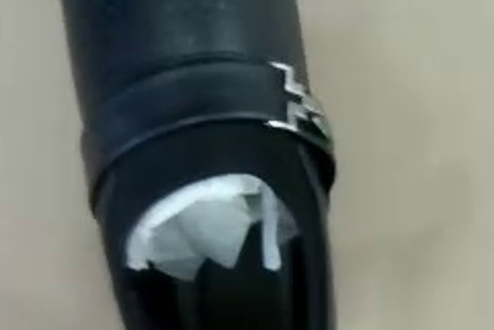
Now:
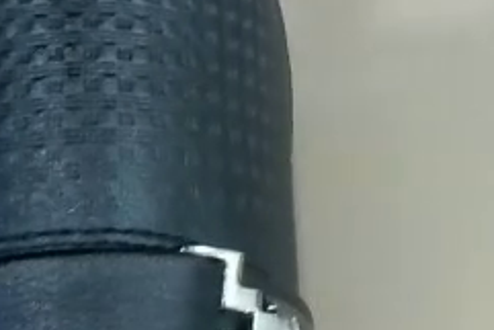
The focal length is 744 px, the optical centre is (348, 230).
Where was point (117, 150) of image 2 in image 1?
[213, 16]
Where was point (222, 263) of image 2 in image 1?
[283, 70]
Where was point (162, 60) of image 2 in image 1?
out of view
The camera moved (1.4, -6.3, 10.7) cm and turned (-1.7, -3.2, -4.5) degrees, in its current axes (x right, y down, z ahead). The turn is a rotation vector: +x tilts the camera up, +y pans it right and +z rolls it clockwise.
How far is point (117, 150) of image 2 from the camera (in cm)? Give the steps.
Match in image 1: (213, 16)
Lens distortion: too large to triangulate
Depth ~ 11.8 cm
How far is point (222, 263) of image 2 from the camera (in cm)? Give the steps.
Match in image 1: (283, 70)
Lens distortion: small
Corrected for the turn = (283, 70) rotated by (1.7, 3.2, 4.5) degrees = (338, 44)
Parallax in y = 44 - 263 = -219 px
Pixels from centre = 44 - 230 = -186 px
Depth = (focal length * move down - pixels from centre * move ahead) / parallax = (744 * (-6.3) - (-186) * 10.7) / (-219) = (-4687.2 - (-1990.2)) / (-219) = -2697 / (-219) = 12.3 cm
